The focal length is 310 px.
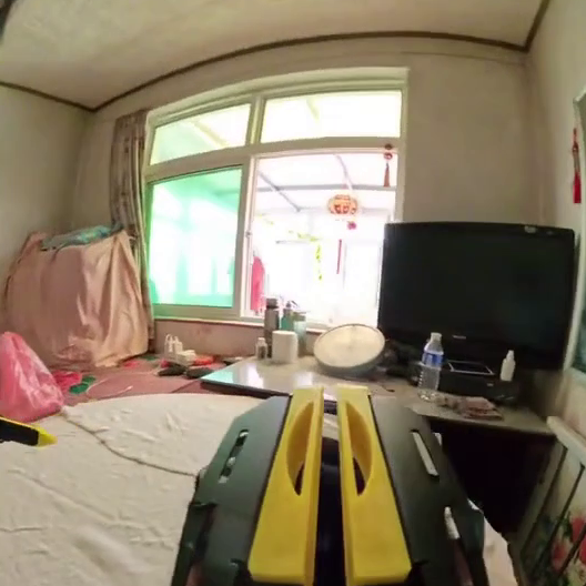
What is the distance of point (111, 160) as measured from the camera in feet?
7.27

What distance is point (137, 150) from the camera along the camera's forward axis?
215.0 centimetres

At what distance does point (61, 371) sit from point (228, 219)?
1402mm

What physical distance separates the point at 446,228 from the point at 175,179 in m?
1.86

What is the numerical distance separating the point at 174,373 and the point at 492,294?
4.992 feet

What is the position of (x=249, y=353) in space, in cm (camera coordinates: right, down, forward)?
(-25.9, 34.2, 178.2)

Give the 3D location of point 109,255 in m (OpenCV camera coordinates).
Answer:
(-1.179, -0.303, 1.880)

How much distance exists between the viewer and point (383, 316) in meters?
1.46

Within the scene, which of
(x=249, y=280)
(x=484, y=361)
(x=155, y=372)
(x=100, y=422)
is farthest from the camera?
(x=249, y=280)

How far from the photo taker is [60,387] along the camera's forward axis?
1305 millimetres

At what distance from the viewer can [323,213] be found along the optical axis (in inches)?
73.96

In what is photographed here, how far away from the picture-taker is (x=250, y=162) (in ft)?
6.53

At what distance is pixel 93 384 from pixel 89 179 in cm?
185.1

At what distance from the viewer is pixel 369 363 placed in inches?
49.57

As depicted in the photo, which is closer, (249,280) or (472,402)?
(472,402)

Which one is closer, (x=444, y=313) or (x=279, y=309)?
(x=444, y=313)

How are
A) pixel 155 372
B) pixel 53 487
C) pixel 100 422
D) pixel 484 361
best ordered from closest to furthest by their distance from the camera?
pixel 53 487 < pixel 100 422 < pixel 484 361 < pixel 155 372

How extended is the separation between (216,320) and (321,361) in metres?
0.86

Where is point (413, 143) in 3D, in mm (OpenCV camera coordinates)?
(598, -824, 1533)

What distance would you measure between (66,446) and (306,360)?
44.91 inches

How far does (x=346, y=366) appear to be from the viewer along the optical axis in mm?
1259

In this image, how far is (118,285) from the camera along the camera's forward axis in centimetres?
188.3
